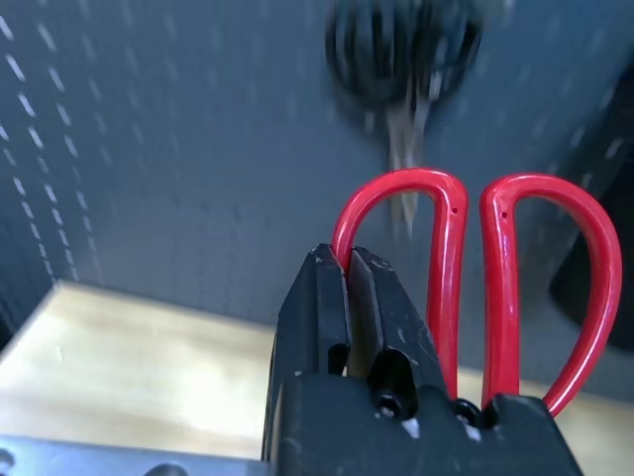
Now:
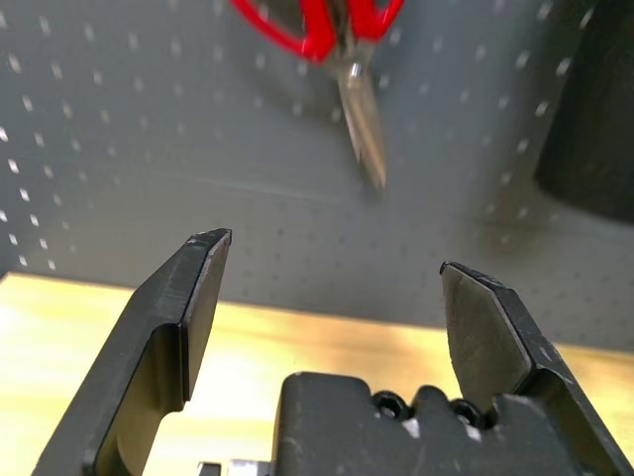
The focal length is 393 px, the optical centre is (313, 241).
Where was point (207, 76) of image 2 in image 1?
[290, 160]
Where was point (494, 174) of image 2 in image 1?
[522, 257]
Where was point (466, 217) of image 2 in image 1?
hidden
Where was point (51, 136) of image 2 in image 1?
[138, 189]
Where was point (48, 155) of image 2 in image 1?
[132, 203]
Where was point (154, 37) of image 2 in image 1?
[250, 126]
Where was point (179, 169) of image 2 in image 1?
[248, 226]
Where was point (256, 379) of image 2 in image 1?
hidden
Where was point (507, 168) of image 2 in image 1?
[534, 254]
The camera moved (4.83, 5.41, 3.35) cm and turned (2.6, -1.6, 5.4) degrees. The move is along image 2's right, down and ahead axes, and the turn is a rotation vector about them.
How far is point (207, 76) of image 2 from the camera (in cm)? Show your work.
Match in image 1: (290, 160)
Lens distortion: small
Corrected for the turn = (290, 160) rotated by (-2.6, 1.6, -5.4) degrees = (295, 180)
Disparity in y = 180 - 76 = 104 px
Pixels from centre = 180 - 241 = -61 px
Depth = (focal length * move down - pixels from centre * move ahead) / disparity = (393 * 5.41 - (-61) * 3.35) / 104 = (2126.13 - (-204.35)) / 104 = 2330.48 / 104 = 22.4 cm
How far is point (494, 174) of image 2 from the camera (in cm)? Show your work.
Match in image 1: (522, 257)
Lens distortion: small
Corrected for the turn = (522, 257) rotated by (-2.6, 1.6, -5.4) degrees = (538, 255)
Disparity in y = 255 - 174 = 81 px
Pixels from centre = 255 - 241 = 14 px
Depth = (focal length * move down - pixels from centre * move ahead) / disparity = (393 * 5.41 - 14 * 3.35) / 81 = (2126.13 - 46.9) / 81 = 2079.23 / 81 = 25.7 cm
